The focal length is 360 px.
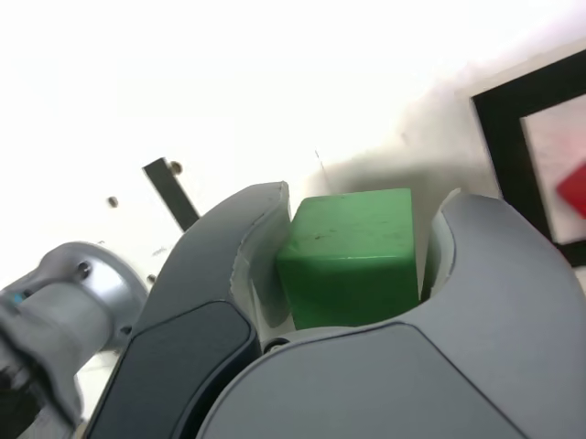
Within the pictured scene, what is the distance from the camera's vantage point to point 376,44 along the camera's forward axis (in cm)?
16.7

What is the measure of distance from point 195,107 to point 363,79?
0.10 meters

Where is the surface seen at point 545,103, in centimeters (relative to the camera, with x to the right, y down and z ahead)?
(11.4, -5.2, 15.9)

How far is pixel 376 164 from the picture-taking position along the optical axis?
0.19 m

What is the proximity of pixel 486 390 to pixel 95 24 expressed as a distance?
0.804ft

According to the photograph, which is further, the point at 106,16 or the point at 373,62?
the point at 106,16

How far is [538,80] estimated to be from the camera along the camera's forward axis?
15.6 centimetres

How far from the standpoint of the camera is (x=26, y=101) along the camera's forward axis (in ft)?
0.78

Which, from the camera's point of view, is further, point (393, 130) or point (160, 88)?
point (160, 88)

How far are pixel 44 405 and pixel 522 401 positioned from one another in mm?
273

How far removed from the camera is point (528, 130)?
0.541 feet

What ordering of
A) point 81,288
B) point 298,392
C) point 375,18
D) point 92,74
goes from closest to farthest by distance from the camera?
point 298,392, point 375,18, point 92,74, point 81,288

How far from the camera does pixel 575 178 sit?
0.552 ft

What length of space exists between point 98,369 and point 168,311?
1.158 feet

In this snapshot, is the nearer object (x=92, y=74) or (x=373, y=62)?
(x=373, y=62)

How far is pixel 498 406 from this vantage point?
1.92 inches

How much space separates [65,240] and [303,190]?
206 millimetres

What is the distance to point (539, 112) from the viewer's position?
16.1 cm

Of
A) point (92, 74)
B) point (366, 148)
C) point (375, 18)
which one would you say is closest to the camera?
point (375, 18)

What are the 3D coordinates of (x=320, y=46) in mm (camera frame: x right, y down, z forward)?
(15, -85, 174)

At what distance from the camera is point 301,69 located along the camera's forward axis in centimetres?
18.1

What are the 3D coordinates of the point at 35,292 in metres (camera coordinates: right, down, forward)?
(-0.197, 0.056, 0.274)

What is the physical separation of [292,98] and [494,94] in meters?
0.10
